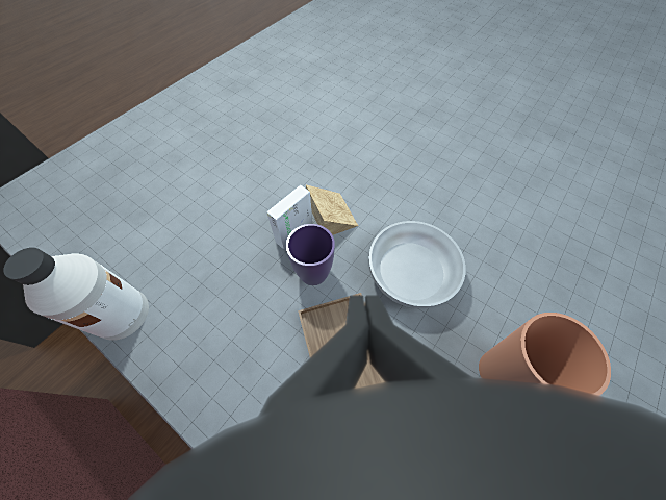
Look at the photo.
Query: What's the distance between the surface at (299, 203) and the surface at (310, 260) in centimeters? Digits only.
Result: 8
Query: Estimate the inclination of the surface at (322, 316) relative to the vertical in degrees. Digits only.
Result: 90
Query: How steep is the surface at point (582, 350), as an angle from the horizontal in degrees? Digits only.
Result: 84
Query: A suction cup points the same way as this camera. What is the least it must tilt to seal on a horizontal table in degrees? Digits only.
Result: 29
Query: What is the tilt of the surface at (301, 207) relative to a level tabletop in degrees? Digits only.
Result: 90
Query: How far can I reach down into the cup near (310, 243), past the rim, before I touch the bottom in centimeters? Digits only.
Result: 7
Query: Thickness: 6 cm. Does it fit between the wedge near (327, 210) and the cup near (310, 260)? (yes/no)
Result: No
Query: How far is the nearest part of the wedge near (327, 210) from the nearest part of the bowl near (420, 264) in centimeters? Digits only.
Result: 5
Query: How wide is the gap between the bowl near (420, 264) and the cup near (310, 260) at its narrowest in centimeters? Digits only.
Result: 5
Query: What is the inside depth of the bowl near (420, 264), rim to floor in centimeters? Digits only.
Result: 3
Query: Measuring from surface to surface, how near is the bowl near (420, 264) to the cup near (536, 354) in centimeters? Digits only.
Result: 7
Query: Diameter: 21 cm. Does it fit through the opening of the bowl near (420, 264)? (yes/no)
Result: No
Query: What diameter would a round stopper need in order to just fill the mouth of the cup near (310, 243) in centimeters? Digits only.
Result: 5
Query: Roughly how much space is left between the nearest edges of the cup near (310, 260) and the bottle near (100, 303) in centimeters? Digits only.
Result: 18
